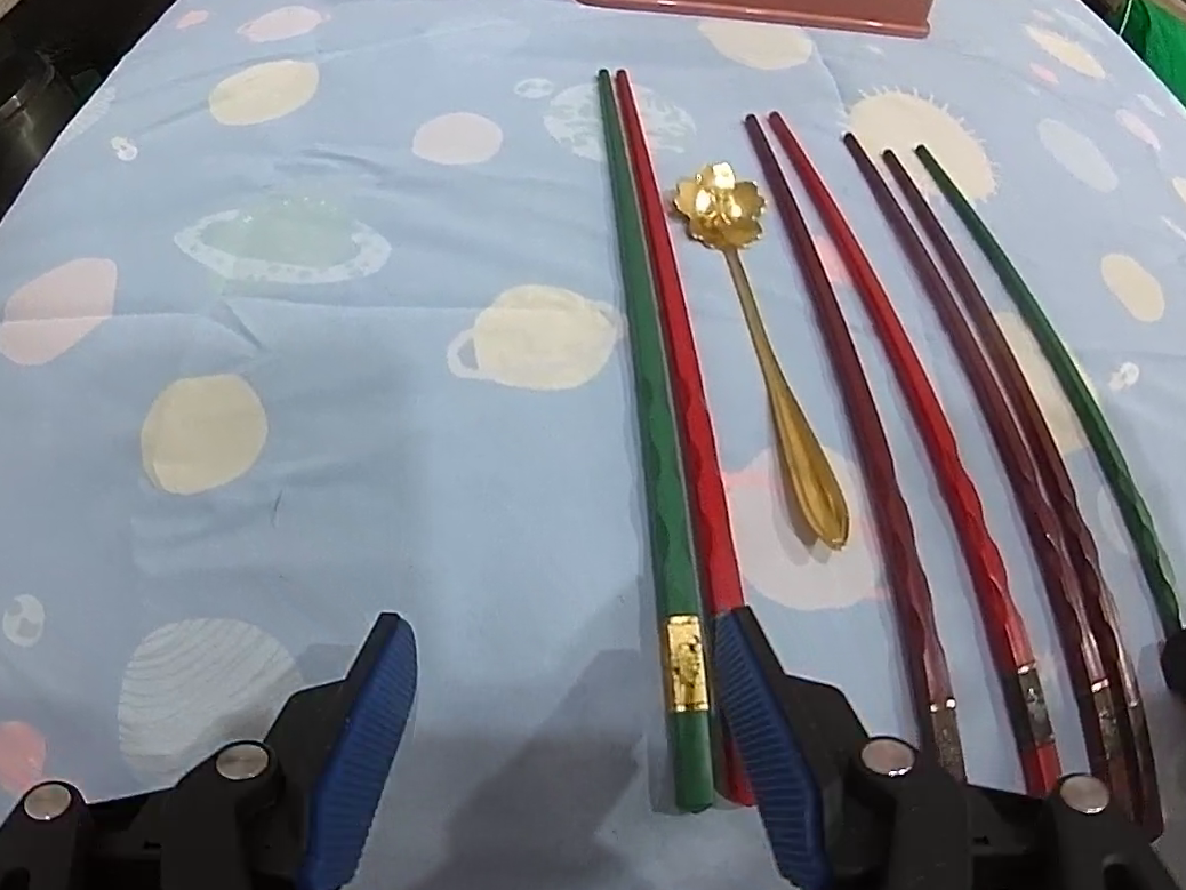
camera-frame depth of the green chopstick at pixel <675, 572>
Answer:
14.5 centimeters.
